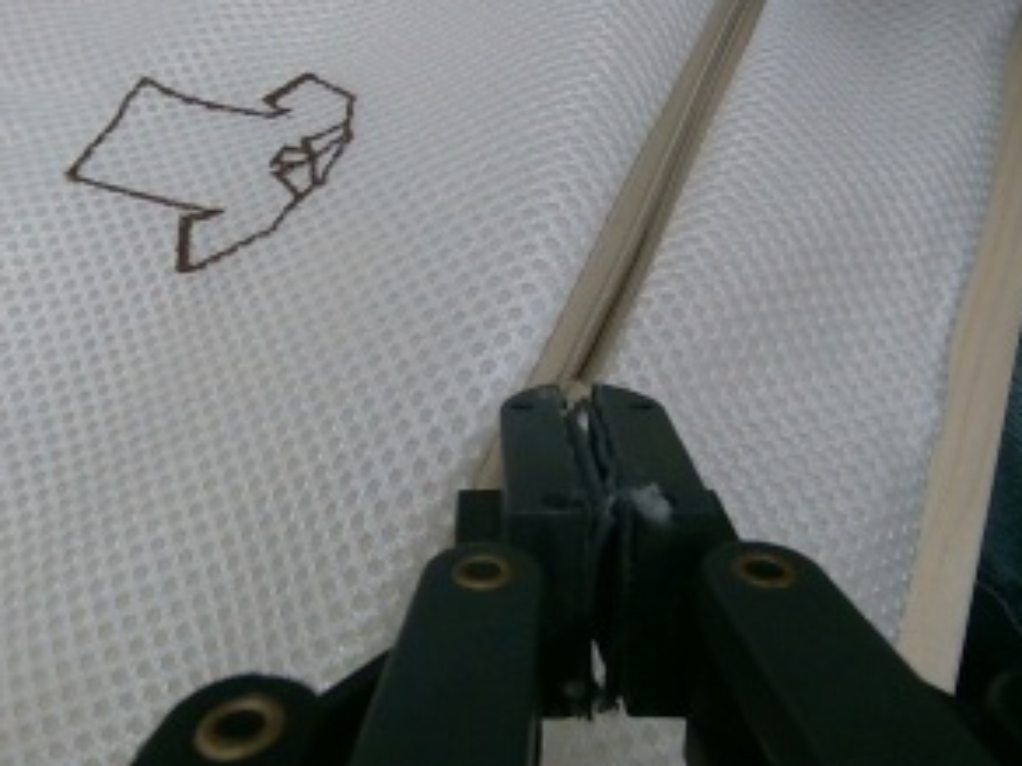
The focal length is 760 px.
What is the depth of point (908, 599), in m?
0.137
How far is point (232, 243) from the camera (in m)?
0.176
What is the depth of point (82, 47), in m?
0.206
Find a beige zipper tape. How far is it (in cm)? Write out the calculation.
Pixel: (985, 334)
Edge pixels: (956, 322), (1018, 333)
Apparent size = sqrt((1018 - 956)**2 + (333 - 322)**2) = 63 px
Physical size ~ 1.5 cm
Distance = focal length * physical size / apparent size = 760 * 1.5 / 63 = 18.1 cm
